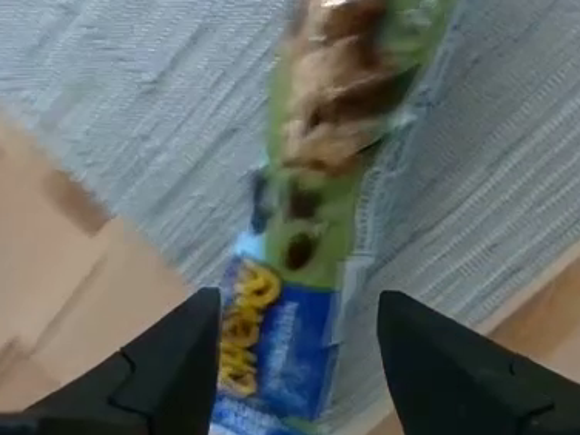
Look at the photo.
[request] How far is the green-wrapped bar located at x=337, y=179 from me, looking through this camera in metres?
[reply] Roughly 0.103 meters.
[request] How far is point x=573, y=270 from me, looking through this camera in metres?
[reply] Roughly 0.119 meters.
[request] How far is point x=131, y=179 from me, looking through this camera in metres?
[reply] Roughly 0.128 meters.
